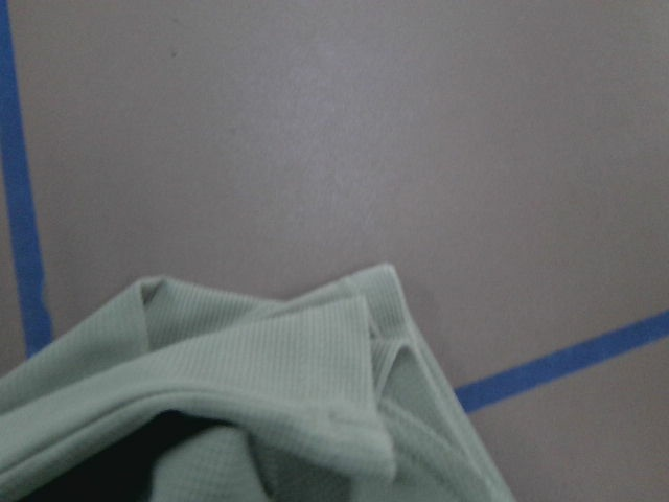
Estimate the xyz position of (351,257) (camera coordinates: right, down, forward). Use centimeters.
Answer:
(0.7, 0.3, 19.8)

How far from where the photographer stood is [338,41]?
9.57 inches

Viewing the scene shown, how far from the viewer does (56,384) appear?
0.553 feet

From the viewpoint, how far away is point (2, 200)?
0.630 feet

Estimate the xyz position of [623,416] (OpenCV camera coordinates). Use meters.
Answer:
(0.113, 0.065, 0.188)

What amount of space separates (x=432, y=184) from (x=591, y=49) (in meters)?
0.132

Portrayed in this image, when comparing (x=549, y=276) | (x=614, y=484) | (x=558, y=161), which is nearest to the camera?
(x=614, y=484)

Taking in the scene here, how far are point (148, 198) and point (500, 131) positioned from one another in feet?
0.537

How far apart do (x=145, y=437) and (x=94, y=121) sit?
13.4cm

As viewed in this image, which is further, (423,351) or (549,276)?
(549,276)

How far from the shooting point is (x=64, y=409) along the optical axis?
6.49 inches

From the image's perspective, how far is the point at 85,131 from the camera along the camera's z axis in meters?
0.208

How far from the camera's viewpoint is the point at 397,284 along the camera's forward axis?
0.191 metres

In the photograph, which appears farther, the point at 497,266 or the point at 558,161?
the point at 558,161

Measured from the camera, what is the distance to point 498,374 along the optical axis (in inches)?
7.44

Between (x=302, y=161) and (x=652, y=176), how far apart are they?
0.560 feet

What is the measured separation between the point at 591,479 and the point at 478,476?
4.7 centimetres

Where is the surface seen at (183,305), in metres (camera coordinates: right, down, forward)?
(-0.057, 0.021, 0.182)

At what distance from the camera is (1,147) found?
0.659ft

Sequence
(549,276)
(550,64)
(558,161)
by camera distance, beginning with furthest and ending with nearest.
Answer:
(550,64) > (558,161) > (549,276)

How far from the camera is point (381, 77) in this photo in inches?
9.32

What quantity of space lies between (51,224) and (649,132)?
0.923 ft
